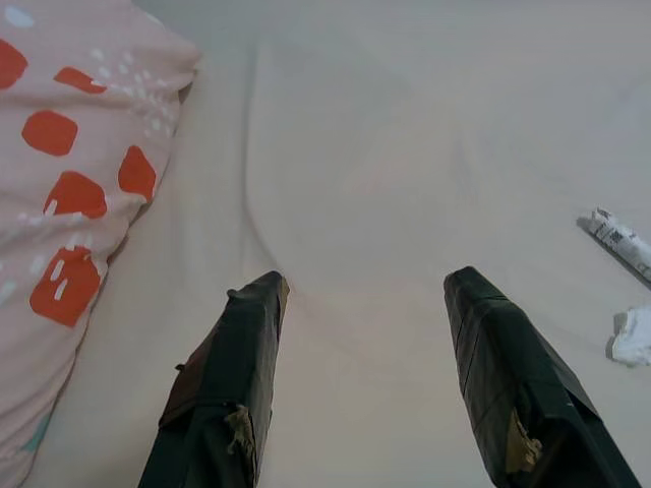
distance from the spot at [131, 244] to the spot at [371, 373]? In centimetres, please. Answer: Close to 27 centimetres.
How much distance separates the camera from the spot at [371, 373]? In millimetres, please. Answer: The spot at [371, 373] sits about 343 millimetres away.
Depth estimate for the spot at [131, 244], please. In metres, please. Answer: About 0.42 metres.
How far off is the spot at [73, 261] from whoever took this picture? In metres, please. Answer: Estimated at 0.34 metres.
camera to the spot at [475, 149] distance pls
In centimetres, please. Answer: The spot at [475, 149] sits about 52 centimetres away.
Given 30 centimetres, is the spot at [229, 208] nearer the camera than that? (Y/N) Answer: N.
